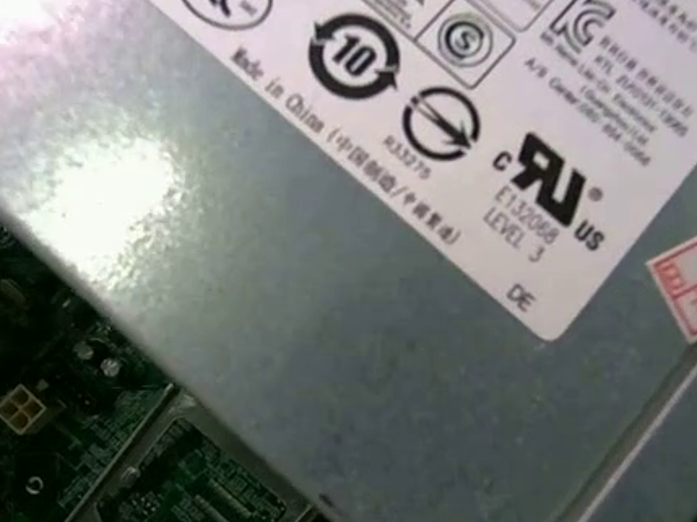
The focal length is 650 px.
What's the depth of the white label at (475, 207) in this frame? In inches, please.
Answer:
2 inches
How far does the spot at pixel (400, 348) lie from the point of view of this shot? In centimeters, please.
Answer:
5 centimeters
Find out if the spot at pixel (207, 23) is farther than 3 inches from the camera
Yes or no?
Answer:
No
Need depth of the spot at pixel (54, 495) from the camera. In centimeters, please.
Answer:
17 centimeters
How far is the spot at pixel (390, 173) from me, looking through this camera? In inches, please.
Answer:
2 inches
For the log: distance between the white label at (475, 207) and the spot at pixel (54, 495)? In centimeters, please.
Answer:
17 centimeters
